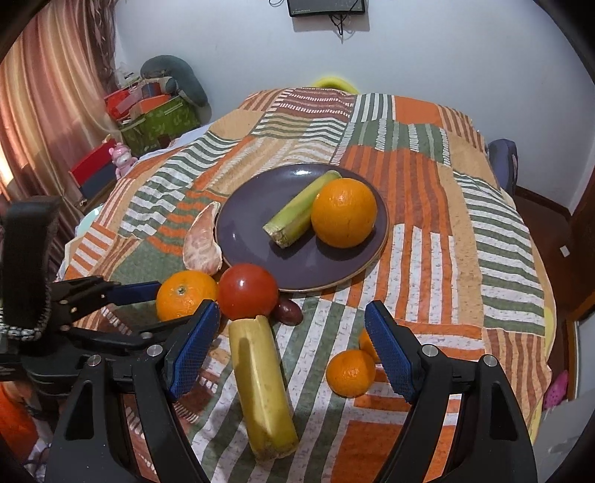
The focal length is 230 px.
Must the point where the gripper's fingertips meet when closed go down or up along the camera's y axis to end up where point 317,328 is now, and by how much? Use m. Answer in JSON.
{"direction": "down", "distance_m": 0.033}

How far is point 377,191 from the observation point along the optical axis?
258 millimetres

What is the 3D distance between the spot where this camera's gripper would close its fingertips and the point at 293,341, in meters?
0.06

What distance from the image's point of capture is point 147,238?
0.27 meters

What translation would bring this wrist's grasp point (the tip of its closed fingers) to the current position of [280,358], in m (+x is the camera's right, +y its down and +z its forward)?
(-0.010, 0.053, 0.040)

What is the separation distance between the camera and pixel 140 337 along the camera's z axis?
0.11 m

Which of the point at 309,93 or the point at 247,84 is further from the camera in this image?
the point at 247,84

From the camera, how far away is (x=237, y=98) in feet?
4.25

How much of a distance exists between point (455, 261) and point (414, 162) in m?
0.19

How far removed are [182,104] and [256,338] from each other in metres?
1.71

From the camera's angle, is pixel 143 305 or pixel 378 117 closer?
pixel 143 305

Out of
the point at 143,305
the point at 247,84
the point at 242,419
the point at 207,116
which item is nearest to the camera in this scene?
the point at 242,419

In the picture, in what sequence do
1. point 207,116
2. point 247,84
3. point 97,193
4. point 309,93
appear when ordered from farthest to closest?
1. point 207,116
2. point 247,84
3. point 97,193
4. point 309,93

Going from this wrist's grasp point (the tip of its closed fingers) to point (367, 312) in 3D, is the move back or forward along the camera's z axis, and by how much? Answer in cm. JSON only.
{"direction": "back", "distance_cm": 1.8}

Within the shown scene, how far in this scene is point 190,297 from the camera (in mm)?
172

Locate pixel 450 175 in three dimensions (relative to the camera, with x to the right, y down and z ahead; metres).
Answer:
(0.267, -0.118, 0.305)

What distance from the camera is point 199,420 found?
0.13 m

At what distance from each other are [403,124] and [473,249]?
0.31 meters

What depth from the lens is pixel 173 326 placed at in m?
0.14

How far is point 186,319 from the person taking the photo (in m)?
0.15

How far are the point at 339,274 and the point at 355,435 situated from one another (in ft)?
0.46

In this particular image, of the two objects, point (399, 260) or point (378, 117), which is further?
point (378, 117)

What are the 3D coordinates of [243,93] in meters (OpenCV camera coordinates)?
(-0.319, -1.013, 1.262)

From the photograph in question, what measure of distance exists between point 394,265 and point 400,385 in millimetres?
164

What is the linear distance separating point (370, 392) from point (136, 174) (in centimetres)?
50.4

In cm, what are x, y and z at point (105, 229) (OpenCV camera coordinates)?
(-34.3, -3.2, 32.2)

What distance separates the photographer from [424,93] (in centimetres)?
89.8
